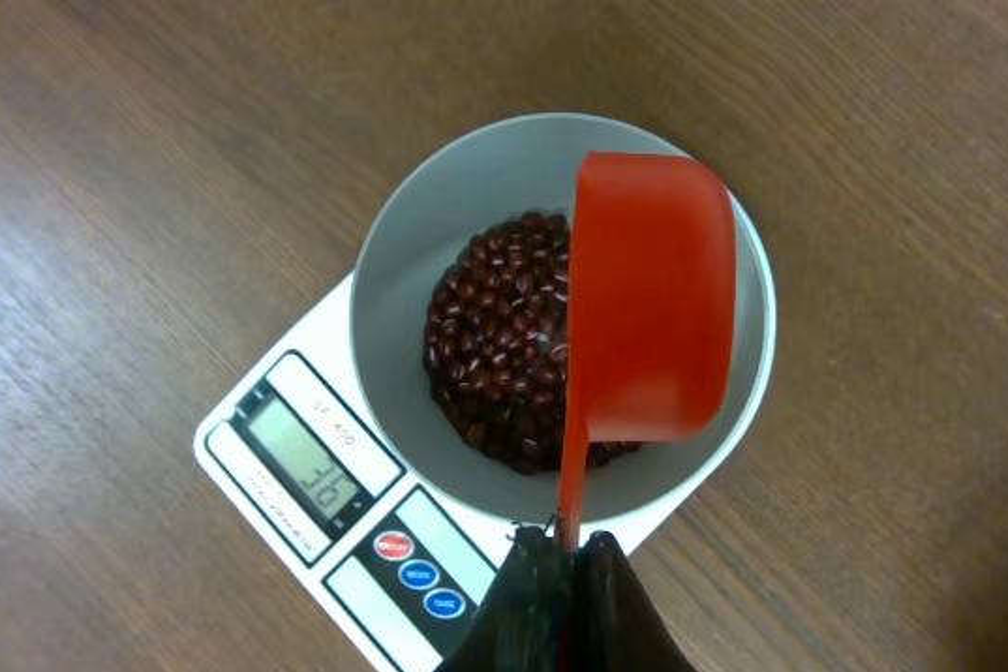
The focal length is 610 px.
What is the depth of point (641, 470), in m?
0.191
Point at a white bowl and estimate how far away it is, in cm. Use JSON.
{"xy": [500, 171], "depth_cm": 19.8}
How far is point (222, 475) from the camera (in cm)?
24.1
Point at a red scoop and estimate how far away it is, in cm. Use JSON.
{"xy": [654, 224], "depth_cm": 9.7}
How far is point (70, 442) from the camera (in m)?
0.259
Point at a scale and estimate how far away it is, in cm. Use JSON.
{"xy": [391, 552], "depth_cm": 23.2}
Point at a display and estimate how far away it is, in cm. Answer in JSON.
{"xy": [295, 449], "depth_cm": 23.8}
